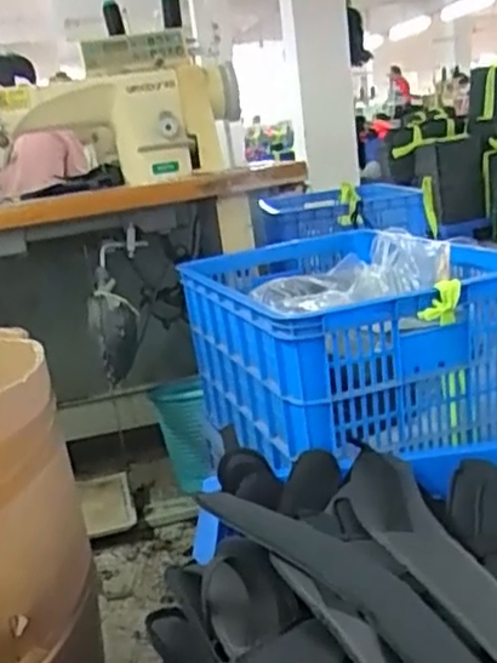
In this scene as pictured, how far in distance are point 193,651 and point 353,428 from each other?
1.518 ft

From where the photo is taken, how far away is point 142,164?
5.074 feet

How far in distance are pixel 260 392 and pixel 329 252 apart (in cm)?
47.0

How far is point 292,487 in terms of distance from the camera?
889 millimetres

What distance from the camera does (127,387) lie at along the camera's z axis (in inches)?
70.73

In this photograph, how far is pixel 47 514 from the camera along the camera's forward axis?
2.230 ft

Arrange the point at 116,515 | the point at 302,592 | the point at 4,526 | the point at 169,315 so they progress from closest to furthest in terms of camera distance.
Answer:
the point at 302,592
the point at 4,526
the point at 116,515
the point at 169,315

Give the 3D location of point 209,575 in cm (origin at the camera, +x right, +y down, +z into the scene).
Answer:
(-3.2, 19.9, 58.7)

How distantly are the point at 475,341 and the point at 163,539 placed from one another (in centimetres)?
87.8

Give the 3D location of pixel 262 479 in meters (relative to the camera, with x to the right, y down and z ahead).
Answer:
(0.017, 0.181, 0.887)

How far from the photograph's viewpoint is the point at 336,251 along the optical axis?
1.428 meters

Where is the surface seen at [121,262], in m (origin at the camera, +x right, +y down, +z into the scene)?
(-0.306, -0.166, 1.781)

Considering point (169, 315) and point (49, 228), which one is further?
point (169, 315)

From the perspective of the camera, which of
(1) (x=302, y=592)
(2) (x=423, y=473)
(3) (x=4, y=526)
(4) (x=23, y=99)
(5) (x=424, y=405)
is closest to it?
(1) (x=302, y=592)

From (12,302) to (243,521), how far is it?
1.331 metres

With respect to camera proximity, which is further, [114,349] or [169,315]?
[169,315]

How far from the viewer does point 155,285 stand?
1796 millimetres

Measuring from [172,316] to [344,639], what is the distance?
1355 millimetres

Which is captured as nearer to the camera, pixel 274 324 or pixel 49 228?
pixel 274 324

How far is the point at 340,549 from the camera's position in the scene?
0.658 m

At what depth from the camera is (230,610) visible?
1.855 ft

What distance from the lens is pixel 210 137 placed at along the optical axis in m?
1.582

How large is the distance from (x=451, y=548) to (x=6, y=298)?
1450 millimetres
